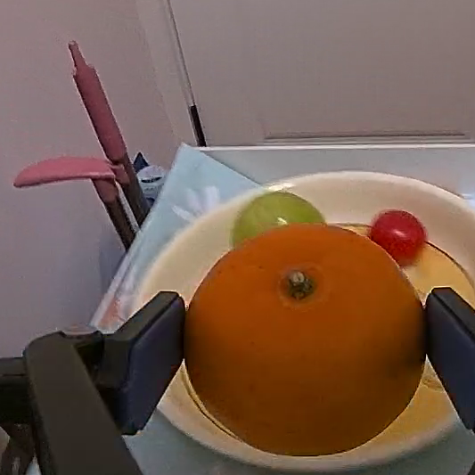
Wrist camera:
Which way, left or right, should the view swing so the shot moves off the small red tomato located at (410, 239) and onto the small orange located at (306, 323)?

left

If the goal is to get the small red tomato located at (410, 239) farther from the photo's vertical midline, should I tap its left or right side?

left

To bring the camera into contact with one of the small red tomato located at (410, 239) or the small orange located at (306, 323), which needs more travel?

the small red tomato

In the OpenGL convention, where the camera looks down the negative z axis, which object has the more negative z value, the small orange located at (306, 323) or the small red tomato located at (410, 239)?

the small red tomato

